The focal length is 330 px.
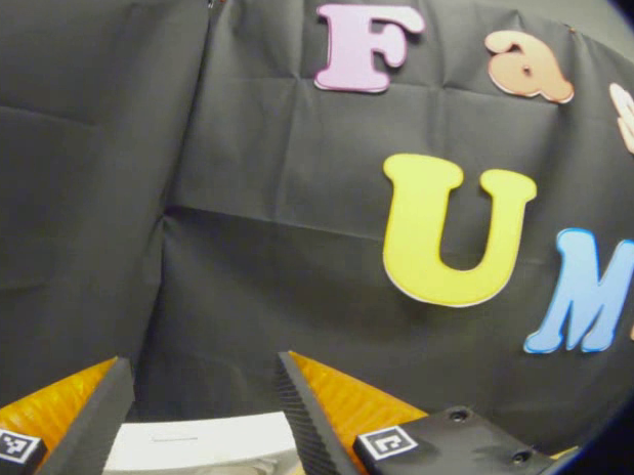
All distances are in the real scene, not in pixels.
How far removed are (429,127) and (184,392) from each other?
101.5cm

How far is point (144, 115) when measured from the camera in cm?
65.4

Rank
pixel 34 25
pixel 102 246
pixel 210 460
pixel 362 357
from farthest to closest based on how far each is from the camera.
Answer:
pixel 362 357 > pixel 102 246 > pixel 34 25 > pixel 210 460

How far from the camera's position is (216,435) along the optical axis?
0.190m

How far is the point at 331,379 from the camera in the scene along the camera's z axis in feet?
0.416

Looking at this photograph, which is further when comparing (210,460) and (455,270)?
(455,270)

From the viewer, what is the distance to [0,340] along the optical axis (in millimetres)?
398

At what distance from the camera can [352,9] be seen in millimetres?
725

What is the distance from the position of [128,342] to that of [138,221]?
383 millimetres

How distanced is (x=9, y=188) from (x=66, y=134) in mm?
177

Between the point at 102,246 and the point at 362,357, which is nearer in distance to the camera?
the point at 102,246

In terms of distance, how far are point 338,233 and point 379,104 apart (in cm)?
36.0

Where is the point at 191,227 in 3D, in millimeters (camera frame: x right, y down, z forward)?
(-324, -27, 797)

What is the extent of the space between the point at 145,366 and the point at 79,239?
529 mm

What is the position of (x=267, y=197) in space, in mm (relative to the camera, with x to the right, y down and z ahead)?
(-116, -109, 769)

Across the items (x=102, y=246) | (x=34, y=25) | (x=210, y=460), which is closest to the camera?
(x=210, y=460)

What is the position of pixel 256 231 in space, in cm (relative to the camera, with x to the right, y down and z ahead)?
(-14.3, -1.5, 76.8)

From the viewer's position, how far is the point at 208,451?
17.0cm

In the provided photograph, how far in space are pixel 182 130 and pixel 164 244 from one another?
1.186 feet

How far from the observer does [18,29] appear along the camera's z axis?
29.4cm

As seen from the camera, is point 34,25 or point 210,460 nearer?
point 210,460

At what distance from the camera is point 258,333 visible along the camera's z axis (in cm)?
76.1

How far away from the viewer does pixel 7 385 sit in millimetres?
406
